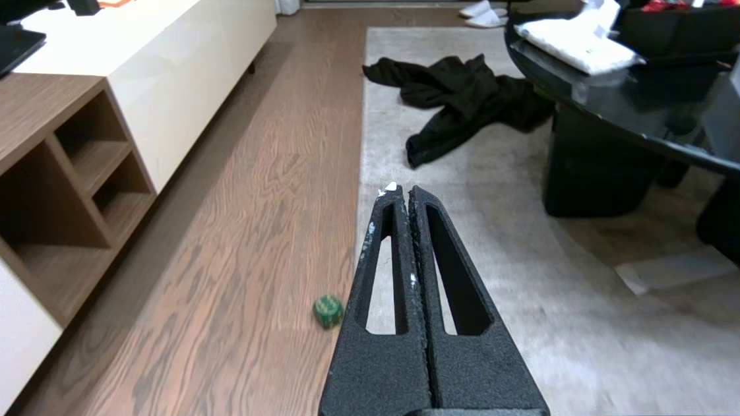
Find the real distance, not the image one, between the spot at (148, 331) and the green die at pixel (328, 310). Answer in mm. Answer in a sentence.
The Euclidean distance from the spot at (148, 331) to the green die at pixel (328, 310) measures 370 mm.
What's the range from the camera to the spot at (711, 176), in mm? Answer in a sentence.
In this image, the depth of the spot at (711, 176) is roughly 1177 mm.
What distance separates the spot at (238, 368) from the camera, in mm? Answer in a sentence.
From where the picture was taken, the spot at (238, 368) is about 797 mm away.
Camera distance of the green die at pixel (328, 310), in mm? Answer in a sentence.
From the viewpoint of this photo, the green die at pixel (328, 310) is 841 mm away.
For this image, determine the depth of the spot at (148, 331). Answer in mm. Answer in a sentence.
The camera depth at the spot at (148, 331) is 857 mm.
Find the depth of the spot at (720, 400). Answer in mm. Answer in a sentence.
The distance from the camera to the spot at (720, 400) is 729 mm.
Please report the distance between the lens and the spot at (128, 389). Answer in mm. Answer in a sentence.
From the lens, the spot at (128, 389) is about 764 mm away.
